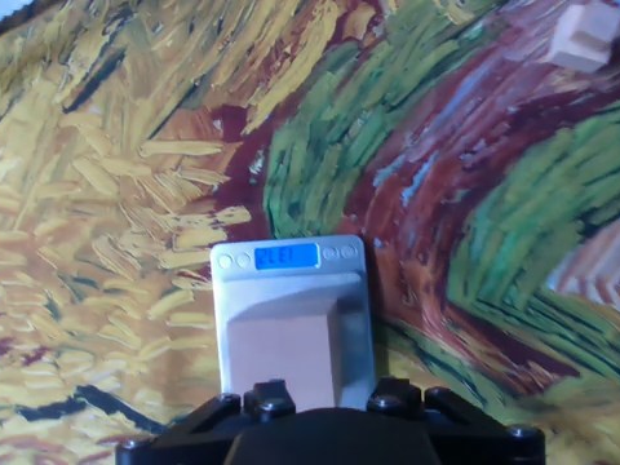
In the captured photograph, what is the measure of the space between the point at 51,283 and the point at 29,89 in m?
0.137

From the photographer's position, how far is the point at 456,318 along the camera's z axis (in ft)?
1.238

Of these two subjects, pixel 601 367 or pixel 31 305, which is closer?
pixel 601 367

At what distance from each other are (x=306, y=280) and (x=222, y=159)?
10.2cm

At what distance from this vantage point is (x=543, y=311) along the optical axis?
1.224ft

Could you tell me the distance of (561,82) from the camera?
0.366 metres

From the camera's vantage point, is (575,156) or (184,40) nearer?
(575,156)

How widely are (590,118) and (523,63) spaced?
0.055m

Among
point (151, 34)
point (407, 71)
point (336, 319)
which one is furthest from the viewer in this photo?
point (151, 34)

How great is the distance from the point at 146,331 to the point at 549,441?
28.0 centimetres

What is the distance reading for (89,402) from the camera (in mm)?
423

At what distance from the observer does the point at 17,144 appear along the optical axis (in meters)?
0.425

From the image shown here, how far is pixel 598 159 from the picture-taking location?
1.194 feet

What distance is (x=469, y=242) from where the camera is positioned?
0.378 metres

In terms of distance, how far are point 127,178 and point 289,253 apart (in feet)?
0.416

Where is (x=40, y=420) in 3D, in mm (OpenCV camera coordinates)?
(-191, 133, 429)

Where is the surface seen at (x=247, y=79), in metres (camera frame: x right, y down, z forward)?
(-0.042, -0.104, 0.397)

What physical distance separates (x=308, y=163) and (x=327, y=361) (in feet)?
0.456

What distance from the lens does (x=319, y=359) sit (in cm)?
32.0

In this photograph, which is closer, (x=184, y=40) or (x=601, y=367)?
(x=601, y=367)

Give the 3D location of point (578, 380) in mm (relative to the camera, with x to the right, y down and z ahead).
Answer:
(173, 96, 371)

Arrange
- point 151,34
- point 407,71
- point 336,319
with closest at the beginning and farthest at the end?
point 336,319 → point 407,71 → point 151,34

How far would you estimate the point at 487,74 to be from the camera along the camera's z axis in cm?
37.3
